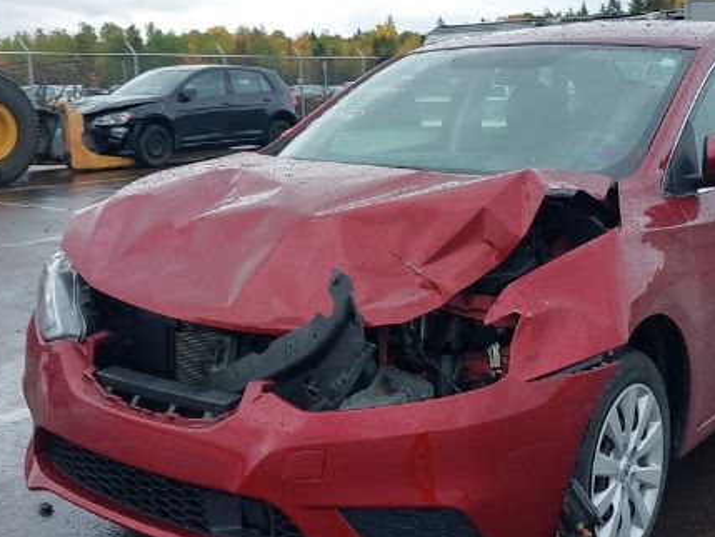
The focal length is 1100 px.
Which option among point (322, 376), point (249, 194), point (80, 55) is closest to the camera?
point (322, 376)

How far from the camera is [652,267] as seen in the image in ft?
10.7

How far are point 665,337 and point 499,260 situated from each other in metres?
0.76

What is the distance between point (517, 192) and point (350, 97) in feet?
6.16

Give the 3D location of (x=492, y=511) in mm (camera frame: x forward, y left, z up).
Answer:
(2816, -347, -623)

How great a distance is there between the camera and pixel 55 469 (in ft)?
11.1

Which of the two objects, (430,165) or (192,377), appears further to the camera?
(430,165)

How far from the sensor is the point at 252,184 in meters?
3.68

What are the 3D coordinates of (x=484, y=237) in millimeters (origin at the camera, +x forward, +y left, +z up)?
(3082, -357, 87)

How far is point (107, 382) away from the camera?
3.15 meters

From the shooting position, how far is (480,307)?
301cm

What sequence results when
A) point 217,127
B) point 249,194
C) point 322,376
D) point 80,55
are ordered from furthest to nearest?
point 80,55
point 217,127
point 249,194
point 322,376

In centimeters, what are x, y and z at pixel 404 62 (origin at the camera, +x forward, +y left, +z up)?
(496, -21, 93)

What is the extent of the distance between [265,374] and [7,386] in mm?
2904

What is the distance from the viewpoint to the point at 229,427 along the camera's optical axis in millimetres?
2822

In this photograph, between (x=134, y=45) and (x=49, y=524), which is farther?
(x=134, y=45)

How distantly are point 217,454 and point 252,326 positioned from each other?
1.17 ft

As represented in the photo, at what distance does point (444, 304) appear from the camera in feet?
9.70

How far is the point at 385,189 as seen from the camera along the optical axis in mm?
3550

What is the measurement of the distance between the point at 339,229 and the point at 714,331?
136cm

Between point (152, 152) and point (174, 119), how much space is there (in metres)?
0.60

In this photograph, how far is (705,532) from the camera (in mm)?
3621
